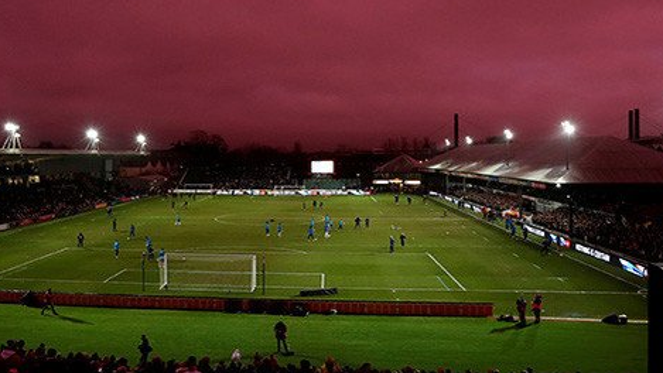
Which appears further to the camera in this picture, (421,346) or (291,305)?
(291,305)

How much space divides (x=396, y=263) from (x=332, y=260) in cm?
435

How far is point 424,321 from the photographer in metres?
27.1

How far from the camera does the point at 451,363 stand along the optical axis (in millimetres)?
21749

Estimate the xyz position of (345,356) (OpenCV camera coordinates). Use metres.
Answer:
(0.47, 6.27, 22.08)

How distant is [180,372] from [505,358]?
14.2 meters

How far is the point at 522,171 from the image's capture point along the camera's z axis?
209ft

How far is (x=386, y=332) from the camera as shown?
25.2m

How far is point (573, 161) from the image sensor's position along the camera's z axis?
55975mm

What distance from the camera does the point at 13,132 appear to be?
2717 inches

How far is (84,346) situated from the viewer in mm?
22195

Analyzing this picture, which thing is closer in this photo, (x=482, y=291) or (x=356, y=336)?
(x=356, y=336)

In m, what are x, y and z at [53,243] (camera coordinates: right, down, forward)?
(-23.76, 4.92, 48.17)

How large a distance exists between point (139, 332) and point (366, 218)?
149 feet

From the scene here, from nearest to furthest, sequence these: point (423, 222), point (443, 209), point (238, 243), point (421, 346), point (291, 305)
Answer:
1. point (421, 346)
2. point (291, 305)
3. point (238, 243)
4. point (423, 222)
5. point (443, 209)

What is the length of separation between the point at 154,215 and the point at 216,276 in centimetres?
3868

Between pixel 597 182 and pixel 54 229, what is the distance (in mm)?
49787

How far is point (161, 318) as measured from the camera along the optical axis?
2644cm

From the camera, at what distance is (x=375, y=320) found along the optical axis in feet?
89.1

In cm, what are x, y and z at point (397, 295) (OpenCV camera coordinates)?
(345, 587, 3256)

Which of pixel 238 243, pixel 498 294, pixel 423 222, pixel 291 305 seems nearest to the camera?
pixel 291 305

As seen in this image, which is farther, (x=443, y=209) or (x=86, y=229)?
(x=443, y=209)

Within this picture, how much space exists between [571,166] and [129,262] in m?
38.3
